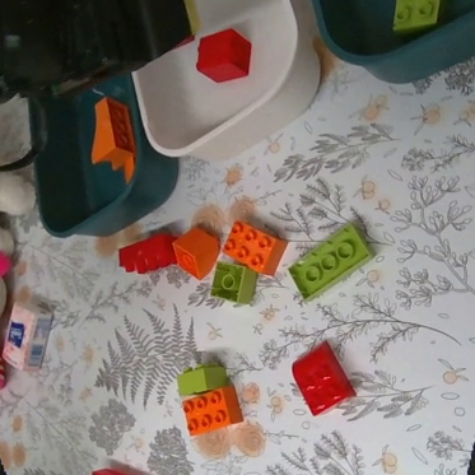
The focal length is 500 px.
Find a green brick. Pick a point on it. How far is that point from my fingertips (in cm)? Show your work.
Where the fingertips would meet: at (238, 465), depth ≈ 9.3 cm
Green brick: at (200, 378), depth ≈ 42.3 cm
Forward = object depth - fingertip depth = 42.3 - 9.3 = 33.0 cm
Right of the fingertips ≈ -2.8 cm
Down from the fingertips ≈ 5.2 cm
Straight-line distance = √(forward² + right² + down²) = √(33.0² + (-2.8)² + 5.2²) = 33.5 cm
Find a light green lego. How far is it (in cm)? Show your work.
Position in the image: (339, 256)
Edge pixels: (297, 287), (363, 238)
Size in pixels = √((363 - 297)² + (287 - 238)²) = 82 px
Physical size ≈ 6.5 cm
Distance from the camera = focal length · physical size / size in pixels = 500 · 6.5 / 82 = 39.6 cm
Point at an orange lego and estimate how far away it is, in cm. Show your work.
Position in the image: (260, 251)
Edge pixels: (229, 237), (279, 260)
Size in pixels = √((279 - 229)² + (260 - 237)²) = 55 px
Physical size ≈ 4.9 cm
Distance from the camera = focal length · physical size / size in pixels = 500 · 4.9 / 55 = 44.5 cm
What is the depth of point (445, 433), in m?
0.333
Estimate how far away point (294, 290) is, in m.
0.414
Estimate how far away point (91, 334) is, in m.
0.566
